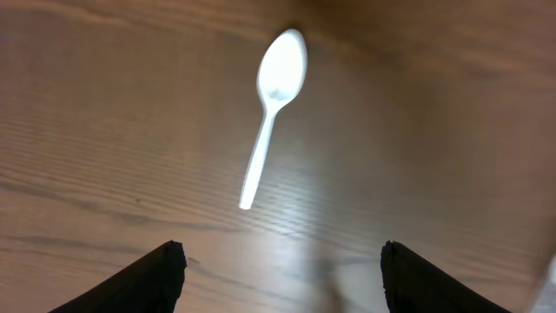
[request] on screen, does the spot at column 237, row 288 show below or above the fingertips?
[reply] Below
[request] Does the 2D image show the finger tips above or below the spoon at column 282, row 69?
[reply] Below
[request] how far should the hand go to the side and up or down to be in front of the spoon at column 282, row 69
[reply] Right by 0.3 centimeters, then up by 3.4 centimeters
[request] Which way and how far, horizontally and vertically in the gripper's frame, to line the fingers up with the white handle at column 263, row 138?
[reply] Left by 1.5 centimeters, then down by 3.0 centimeters
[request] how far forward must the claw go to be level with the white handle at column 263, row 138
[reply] About 17.6 centimeters
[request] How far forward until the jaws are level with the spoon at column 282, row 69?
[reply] About 17.5 centimeters
